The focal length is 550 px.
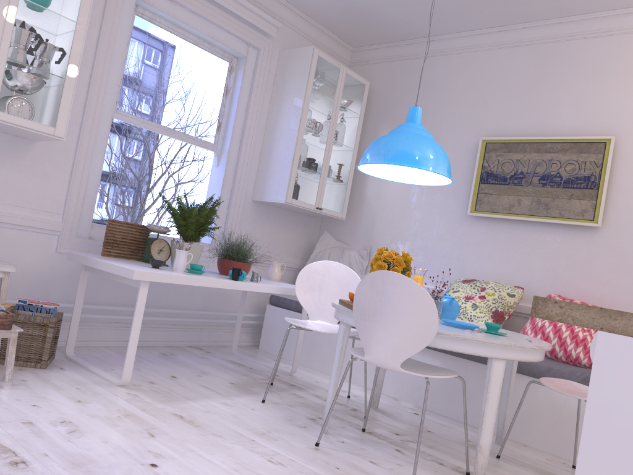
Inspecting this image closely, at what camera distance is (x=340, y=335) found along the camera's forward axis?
2724 mm

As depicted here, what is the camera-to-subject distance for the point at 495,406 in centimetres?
240

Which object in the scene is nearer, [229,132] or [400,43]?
[229,132]

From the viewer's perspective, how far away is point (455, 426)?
329cm

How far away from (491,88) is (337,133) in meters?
1.33

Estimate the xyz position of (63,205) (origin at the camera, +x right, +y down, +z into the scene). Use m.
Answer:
(-1.61, -0.21, 3.48)

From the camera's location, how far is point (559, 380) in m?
2.81

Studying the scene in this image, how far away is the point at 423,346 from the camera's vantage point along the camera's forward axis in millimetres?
2275

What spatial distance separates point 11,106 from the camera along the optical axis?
9.28 feet

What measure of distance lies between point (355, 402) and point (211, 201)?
1.58 meters

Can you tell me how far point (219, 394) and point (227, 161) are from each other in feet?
6.82

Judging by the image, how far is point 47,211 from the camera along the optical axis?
341cm

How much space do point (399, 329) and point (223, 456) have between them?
87cm

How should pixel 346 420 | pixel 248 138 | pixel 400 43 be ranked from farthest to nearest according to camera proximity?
1. pixel 400 43
2. pixel 248 138
3. pixel 346 420

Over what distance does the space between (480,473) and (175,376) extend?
5.91 ft

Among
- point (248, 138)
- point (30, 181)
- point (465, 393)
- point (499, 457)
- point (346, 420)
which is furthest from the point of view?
point (248, 138)

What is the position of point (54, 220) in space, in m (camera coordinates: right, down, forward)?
(-1.64, -0.11, 3.44)

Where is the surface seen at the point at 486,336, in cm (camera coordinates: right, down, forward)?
(78, 45, 252)

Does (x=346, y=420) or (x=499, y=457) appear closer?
(x=499, y=457)

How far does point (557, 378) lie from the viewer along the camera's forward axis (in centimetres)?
284

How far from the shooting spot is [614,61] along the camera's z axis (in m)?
3.87

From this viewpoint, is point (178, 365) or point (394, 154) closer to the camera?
point (394, 154)

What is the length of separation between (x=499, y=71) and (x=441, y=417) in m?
2.74
